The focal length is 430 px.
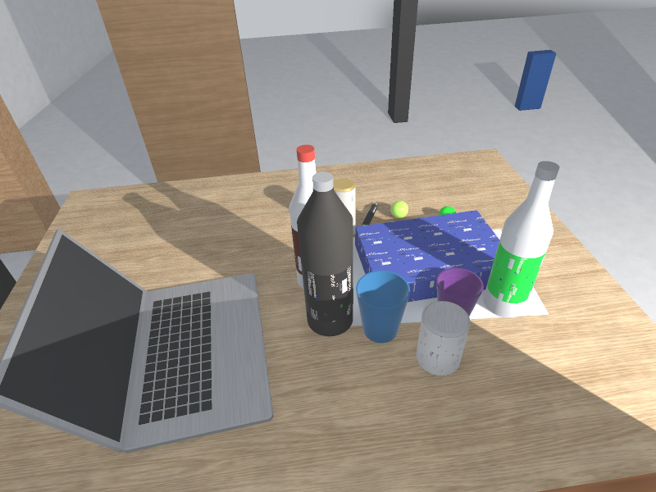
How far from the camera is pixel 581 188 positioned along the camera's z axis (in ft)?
7.442

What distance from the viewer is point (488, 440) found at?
640mm

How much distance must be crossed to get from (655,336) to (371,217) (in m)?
0.598

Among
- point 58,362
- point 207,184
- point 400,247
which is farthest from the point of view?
point 207,184

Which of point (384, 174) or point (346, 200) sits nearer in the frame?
point (346, 200)

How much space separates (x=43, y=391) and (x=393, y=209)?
764mm

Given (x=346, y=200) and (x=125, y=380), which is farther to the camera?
(x=346, y=200)

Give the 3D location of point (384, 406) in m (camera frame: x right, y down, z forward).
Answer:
(0.089, 0.254, 0.688)

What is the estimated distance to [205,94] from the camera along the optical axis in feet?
6.559

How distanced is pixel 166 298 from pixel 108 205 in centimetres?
44.4

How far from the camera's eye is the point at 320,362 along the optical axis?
75.6cm

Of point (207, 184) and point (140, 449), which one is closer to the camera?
point (140, 449)

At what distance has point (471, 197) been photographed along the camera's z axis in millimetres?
1122

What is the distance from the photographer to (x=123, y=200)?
1173 millimetres

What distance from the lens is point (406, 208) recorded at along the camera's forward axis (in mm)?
1040

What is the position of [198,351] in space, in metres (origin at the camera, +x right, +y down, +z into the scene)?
(-0.228, 0.186, 0.767)

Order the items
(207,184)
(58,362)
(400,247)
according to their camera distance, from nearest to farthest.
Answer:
1. (58,362)
2. (400,247)
3. (207,184)

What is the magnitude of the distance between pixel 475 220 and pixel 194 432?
694 millimetres

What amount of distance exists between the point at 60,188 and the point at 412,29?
7.346 ft

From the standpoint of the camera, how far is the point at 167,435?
2.140ft

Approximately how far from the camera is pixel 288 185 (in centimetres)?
119.9

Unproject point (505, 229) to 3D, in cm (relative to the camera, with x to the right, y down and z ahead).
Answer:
(29.6, -2.8, 72.5)

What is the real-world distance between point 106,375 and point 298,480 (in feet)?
1.113
